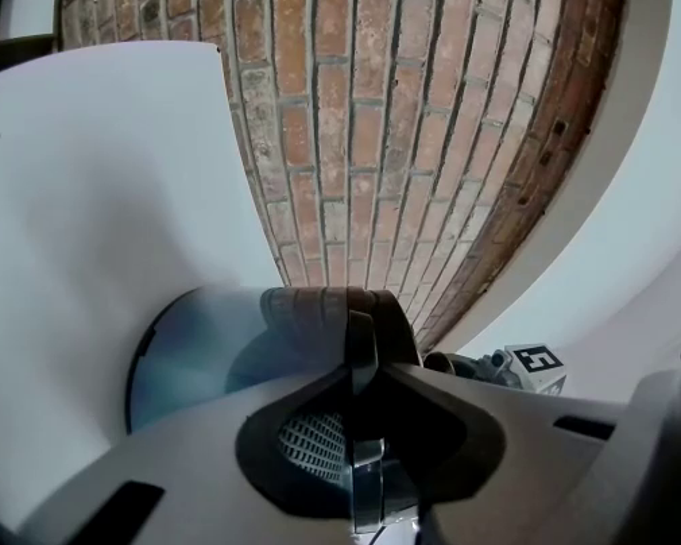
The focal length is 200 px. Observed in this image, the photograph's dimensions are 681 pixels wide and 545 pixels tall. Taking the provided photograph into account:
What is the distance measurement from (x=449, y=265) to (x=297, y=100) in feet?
1.804

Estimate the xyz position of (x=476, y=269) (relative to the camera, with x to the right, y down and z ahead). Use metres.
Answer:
(0.432, -0.008, 0.566)

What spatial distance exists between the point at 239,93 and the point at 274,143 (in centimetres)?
10.1

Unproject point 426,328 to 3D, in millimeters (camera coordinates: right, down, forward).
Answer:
(400, 268, 890)

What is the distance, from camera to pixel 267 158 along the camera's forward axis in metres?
0.331

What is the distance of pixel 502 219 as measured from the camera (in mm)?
415

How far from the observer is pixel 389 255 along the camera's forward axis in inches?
20.52

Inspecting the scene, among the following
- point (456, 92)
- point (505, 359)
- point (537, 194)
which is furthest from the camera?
point (537, 194)

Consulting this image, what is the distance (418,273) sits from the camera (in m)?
0.578

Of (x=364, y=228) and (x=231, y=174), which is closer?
(x=231, y=174)

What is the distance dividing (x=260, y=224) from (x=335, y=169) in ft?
0.692

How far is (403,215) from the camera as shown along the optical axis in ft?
1.390

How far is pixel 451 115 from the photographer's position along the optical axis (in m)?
0.259

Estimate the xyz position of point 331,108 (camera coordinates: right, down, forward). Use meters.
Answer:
(-0.021, -0.256, 0.268)

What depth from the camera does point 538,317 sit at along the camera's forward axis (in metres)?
0.568

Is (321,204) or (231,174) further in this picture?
(321,204)

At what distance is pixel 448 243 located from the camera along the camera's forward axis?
1.595 ft

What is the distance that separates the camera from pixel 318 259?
53.0cm

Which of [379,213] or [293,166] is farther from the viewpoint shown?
[379,213]

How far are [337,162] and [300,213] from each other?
13.7 cm

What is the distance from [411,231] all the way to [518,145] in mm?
301

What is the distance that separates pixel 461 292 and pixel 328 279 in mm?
482

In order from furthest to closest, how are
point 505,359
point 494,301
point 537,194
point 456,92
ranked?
1. point 494,301
2. point 537,194
3. point 456,92
4. point 505,359
